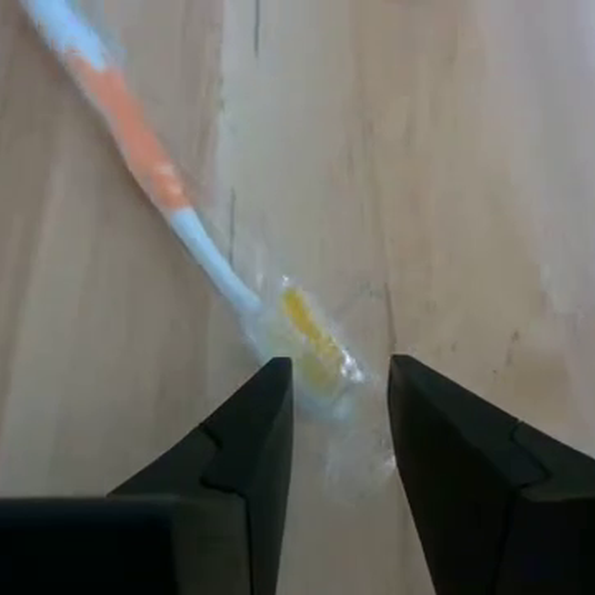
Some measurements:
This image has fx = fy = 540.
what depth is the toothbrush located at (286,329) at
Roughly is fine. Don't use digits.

thirteen centimetres

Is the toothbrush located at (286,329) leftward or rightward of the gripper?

left

